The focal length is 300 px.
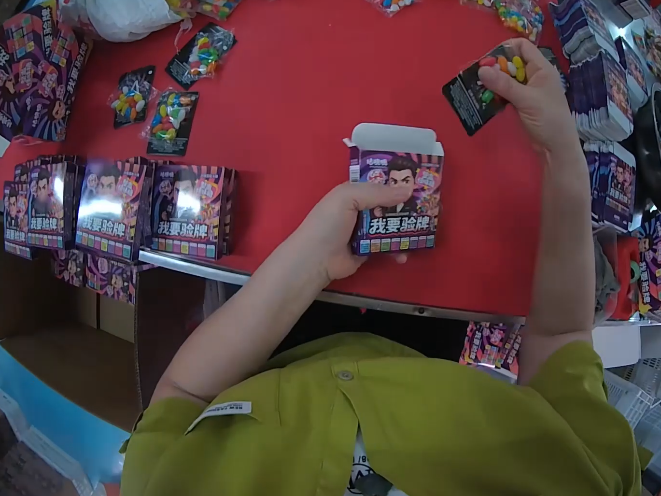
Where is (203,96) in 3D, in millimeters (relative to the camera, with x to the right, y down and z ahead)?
(-163, -186, 311)

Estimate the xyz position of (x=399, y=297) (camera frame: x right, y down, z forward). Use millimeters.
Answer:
(81, 59, 344)

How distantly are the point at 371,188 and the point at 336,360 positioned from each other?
15.6cm

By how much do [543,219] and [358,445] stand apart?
10.79 inches

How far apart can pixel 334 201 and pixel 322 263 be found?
2.20 inches

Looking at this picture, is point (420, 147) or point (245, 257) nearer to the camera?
point (420, 147)

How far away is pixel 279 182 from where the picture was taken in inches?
13.25

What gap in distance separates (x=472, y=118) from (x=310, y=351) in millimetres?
300

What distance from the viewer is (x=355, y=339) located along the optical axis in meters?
0.351

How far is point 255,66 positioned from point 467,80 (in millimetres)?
248

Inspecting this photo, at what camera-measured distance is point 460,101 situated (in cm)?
22.4

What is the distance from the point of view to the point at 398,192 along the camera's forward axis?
248 mm

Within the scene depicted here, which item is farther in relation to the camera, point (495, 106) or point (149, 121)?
point (149, 121)

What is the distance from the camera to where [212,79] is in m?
0.309

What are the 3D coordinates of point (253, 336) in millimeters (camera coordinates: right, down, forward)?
(-70, 80, 257)

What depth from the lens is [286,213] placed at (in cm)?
34.4

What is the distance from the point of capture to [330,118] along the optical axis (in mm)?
340

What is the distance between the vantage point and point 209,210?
286mm

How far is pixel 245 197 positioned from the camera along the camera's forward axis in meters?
0.324

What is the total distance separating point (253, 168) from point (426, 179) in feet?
0.628
